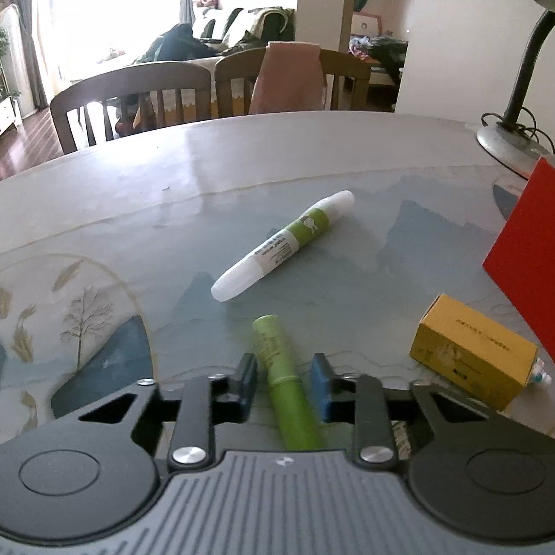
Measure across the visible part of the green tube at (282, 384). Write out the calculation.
Real size ~ 1.6 cm
Opposite edges: (268, 389), (300, 379)
Size in pixels = sqrt((300 - 268)**2 + (389 - 379)**2) = 34 px
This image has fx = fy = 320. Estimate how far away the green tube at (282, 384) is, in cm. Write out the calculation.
Depth = focal length * real size / size in pixels = 320 * 1.6 / 34 = 15.1 cm
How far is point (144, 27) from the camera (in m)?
2.722
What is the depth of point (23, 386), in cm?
14.4
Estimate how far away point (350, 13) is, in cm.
135.5
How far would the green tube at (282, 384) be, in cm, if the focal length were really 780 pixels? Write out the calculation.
Depth = focal length * real size / size in pixels = 780 * 1.6 / 34 = 36.7 cm
